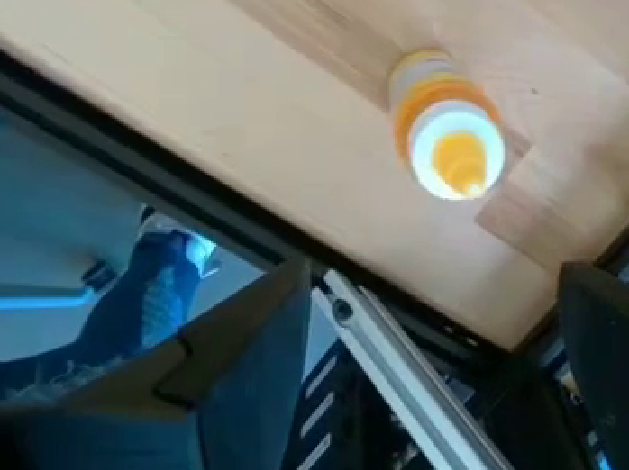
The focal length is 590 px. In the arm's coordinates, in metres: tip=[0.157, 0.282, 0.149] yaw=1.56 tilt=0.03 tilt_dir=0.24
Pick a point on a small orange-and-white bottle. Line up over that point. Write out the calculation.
Small orange-and-white bottle: pixel (446, 128)
Where the gripper would land: (418, 161)
Gap right in the picture ≈ 0.008 m
Gap up in the picture ≈ 0.009 m
Picture right, in the arm's axes = (cos(yaw), sin(yaw)) = (cos(1.56), sin(1.56)) = (0.011, 1.000)
Picture up, in the arm's axes = (-sin(yaw), cos(yaw)) = (-1.000, 0.011)
Move = gap right × picture right + gap up × picture up = 0.008 × (0.011, 1.000) + 0.009 × (-1.000, 0.011) = (-0.009, 0.008) m
New position = tip + move = (0.157, 0.282) + (-0.009, 0.008) = (0.148, 0.290) m
Distance to move = √((-0.009)² + 0.008²) = 0.012 m
Lined up before the move (within 0.02 m)? 0.012 < 0.02, so yes
